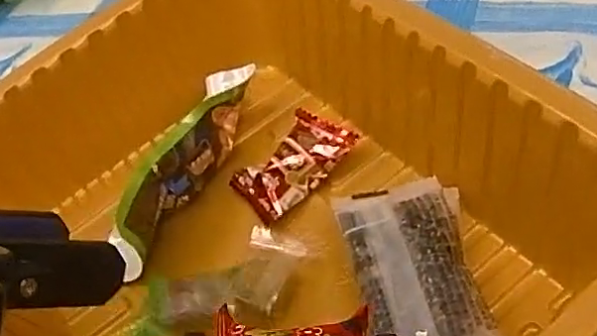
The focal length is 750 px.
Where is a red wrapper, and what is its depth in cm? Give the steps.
Position in the image: (316, 144)
Opposite edges: (252, 204), (333, 122)
Size in the image = sqrt((333 - 252)^2 + (204 - 122)^2) = 115 px
Actual size: about 5.0 cm
Depth = focal length * actual size / size in the image = 750 * 5.0 / 115 = 32.6 cm
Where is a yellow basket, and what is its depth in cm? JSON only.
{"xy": [575, 206], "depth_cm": 23.3}
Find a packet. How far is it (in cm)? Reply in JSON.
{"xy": [179, 166], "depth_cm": 31.9}
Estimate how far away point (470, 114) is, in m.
0.264
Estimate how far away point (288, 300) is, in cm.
28.4
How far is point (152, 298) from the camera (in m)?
0.293
